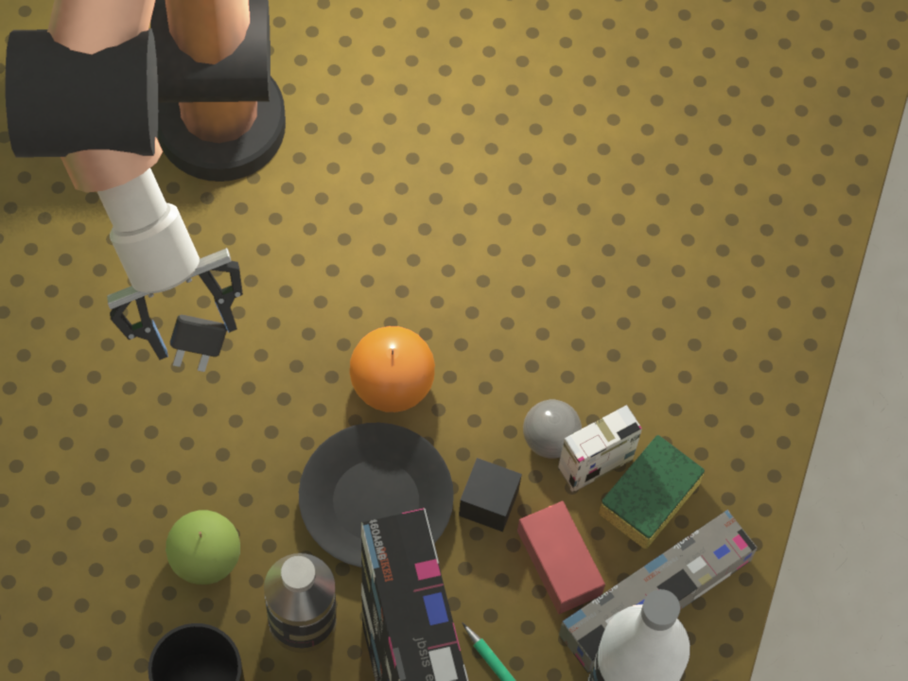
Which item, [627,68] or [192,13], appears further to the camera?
[627,68]

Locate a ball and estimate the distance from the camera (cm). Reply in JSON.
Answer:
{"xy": [550, 427], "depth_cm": 216.7}

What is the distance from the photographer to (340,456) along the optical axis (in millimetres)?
2194

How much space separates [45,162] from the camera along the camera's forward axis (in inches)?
91.57

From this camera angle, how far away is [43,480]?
7.169 feet

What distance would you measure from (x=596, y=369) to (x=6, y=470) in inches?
23.08

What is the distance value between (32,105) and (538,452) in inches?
25.56

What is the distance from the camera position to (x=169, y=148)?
7.549 ft

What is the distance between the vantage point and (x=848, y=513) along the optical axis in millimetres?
2957

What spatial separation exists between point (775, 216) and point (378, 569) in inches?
27.24

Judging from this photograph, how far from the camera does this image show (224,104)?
223.6 cm

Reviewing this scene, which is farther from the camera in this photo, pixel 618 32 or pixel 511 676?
pixel 618 32

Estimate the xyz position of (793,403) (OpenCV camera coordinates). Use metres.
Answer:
(0.336, 0.062, 2.245)

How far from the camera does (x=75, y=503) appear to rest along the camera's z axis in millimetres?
2177

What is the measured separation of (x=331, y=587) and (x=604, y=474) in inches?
12.52

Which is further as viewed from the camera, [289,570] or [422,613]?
[289,570]

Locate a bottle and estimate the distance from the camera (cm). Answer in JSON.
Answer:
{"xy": [643, 642], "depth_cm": 188.8}

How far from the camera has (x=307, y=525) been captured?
7.067ft

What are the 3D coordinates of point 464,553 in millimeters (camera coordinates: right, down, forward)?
(10, 204, 2170)
